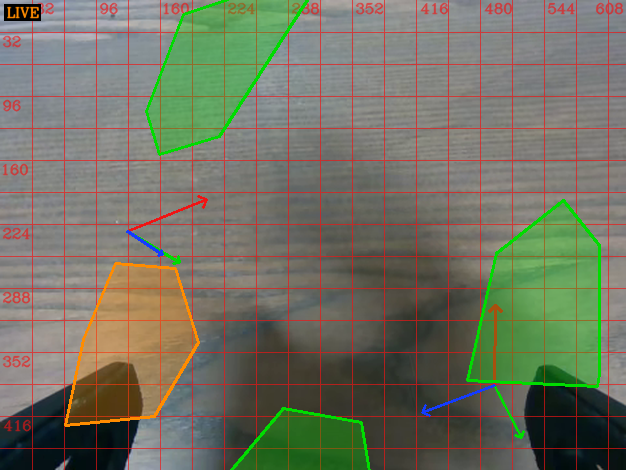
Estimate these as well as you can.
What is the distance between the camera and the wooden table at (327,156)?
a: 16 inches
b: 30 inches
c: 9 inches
c
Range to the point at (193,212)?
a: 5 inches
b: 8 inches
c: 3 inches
b
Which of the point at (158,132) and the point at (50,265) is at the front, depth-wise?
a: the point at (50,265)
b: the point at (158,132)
a
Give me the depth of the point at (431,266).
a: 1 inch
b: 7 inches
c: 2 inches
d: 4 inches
b
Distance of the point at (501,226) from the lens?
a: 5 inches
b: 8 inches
b
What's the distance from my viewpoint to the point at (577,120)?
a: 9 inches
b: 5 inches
a
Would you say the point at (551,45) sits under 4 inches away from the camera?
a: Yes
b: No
b
